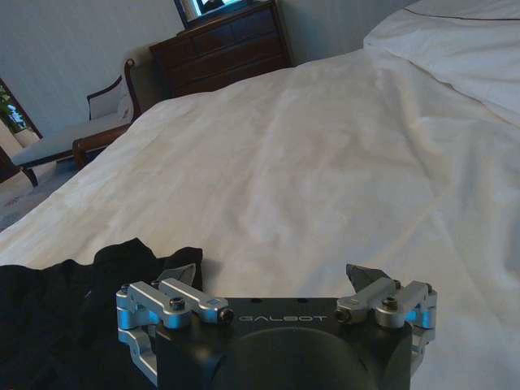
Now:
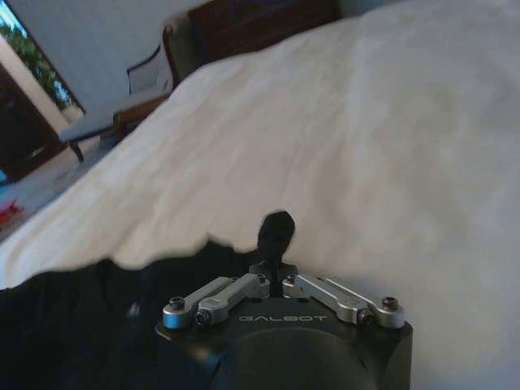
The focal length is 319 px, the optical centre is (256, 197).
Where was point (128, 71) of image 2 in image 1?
[89, 97]
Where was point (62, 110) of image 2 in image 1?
[15, 134]
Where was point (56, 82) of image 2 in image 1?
[10, 105]
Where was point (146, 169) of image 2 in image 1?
[104, 193]
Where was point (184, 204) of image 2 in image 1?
[133, 220]
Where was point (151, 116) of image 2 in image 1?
[110, 146]
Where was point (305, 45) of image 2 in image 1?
[246, 91]
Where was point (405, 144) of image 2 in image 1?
[288, 176]
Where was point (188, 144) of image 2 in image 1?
[141, 173]
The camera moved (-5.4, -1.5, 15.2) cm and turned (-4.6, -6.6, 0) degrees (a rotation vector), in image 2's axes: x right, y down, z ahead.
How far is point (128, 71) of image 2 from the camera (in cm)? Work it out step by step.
Match in image 1: (89, 97)
Lens distortion: small
With the camera's turn undone = (89, 97) rotated by (4.6, 6.6, 0) degrees = (129, 74)
Shift in y = 74 - 71 = 3 px, too small to triangulate
Estimated depth: about 349.1 cm
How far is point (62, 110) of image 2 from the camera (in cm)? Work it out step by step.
Match in image 1: (15, 134)
Lens distortion: small
With the camera's turn undone = (15, 134) rotated by (4.6, 6.6, 0) degrees = (65, 113)
Shift in x = 65 - 62 = 3 px, too small to triangulate
Estimated depth: about 478.3 cm
